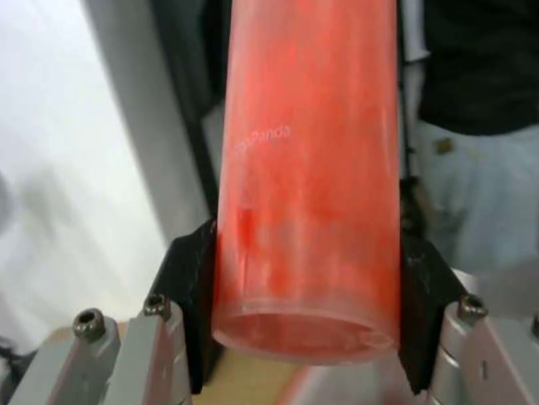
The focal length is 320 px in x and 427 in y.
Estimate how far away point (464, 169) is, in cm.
90.7
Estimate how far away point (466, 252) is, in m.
1.008
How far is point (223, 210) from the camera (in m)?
0.106
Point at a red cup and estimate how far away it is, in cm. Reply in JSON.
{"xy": [309, 184], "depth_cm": 9.1}
